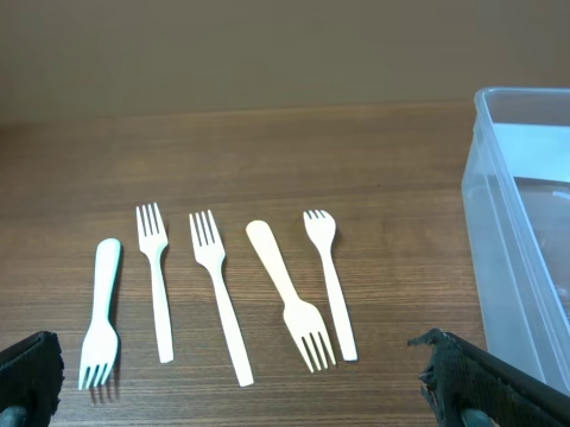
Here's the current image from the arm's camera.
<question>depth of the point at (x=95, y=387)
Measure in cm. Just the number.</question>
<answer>24.7</answer>
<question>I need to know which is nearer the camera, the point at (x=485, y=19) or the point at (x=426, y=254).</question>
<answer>point at (x=426, y=254)</answer>
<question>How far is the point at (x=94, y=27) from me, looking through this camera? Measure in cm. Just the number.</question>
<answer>52.3</answer>
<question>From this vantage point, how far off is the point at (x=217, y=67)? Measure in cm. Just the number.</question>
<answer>56.3</answer>
